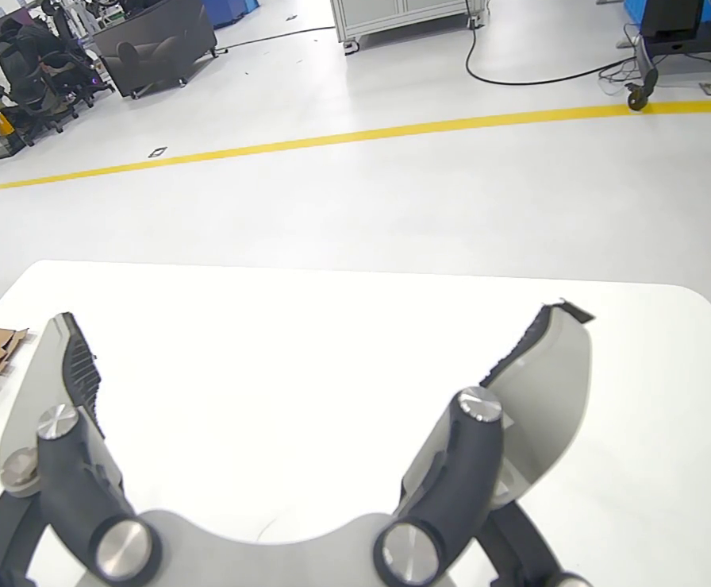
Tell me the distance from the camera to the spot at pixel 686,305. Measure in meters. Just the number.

0.38

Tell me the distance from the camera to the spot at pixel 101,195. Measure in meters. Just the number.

2.06

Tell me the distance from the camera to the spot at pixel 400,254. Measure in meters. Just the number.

1.36

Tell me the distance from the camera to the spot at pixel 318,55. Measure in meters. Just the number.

2.83

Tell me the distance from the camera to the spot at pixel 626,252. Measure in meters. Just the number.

1.20

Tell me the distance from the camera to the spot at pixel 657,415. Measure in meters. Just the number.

0.32

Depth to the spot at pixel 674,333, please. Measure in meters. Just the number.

0.36

